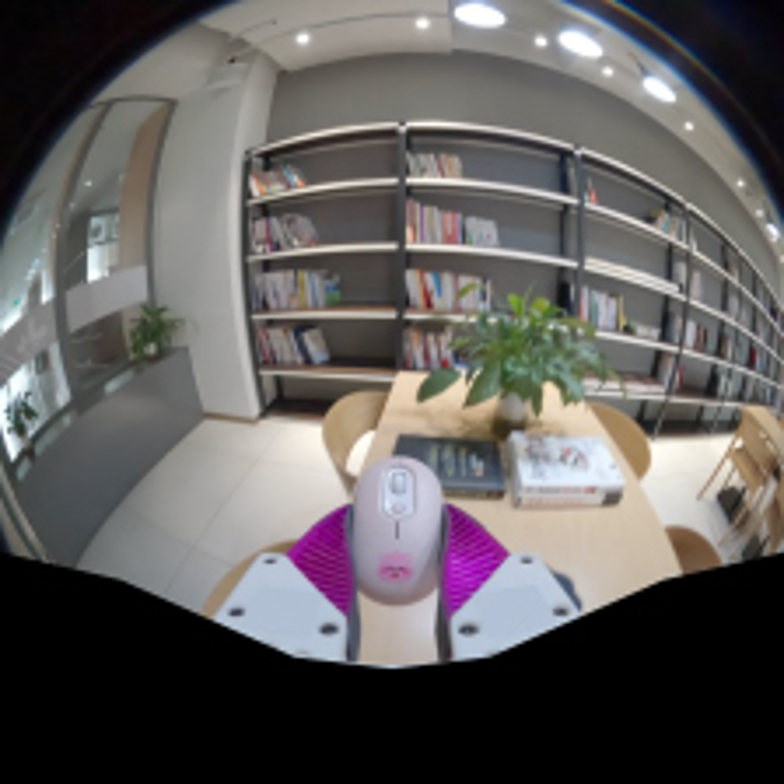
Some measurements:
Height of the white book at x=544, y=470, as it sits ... 5.3 cm.
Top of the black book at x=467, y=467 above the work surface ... 3.3 cm.
